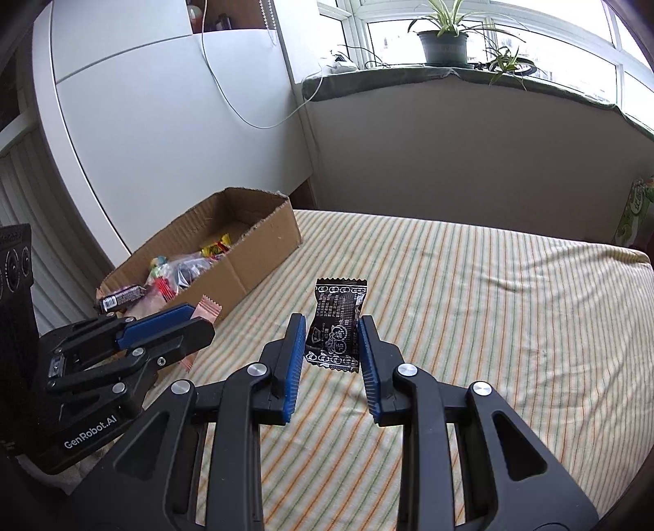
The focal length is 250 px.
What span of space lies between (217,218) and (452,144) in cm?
59.1

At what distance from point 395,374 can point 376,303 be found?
0.503 ft

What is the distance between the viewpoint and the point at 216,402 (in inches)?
2.58

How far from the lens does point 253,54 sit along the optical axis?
476mm

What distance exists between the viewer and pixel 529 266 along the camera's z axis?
21.0 cm

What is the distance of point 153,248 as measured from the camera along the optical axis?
11.93 inches

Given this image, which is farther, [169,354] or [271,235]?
[271,235]

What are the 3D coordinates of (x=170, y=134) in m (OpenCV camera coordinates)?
(-0.300, -0.234, 0.367)

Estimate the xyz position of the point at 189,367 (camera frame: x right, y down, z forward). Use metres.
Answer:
(-0.087, 0.069, 0.129)

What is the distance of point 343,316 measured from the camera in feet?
0.406

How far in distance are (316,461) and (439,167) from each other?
0.707m

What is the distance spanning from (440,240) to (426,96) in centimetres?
47.5

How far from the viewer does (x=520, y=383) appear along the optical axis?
0.441 ft

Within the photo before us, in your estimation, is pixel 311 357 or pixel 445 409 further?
pixel 311 357

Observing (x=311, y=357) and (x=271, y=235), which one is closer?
(x=311, y=357)

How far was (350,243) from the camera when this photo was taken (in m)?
0.298

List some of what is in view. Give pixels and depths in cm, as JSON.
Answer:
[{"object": "box", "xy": [262, 257], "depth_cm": 26.6}, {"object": "white wall", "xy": [164, 143], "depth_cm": 36.1}, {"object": "striped cloth", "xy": [491, 306], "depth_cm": 19.3}, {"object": "pink packet", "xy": [207, 311], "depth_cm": 14.7}, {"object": "black snack packet", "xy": [337, 323], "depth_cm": 12.2}]

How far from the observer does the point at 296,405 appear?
0.549 ft
